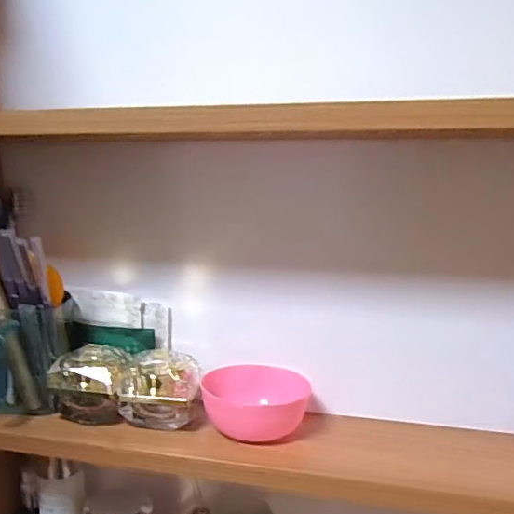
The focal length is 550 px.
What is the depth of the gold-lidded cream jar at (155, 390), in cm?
45.8
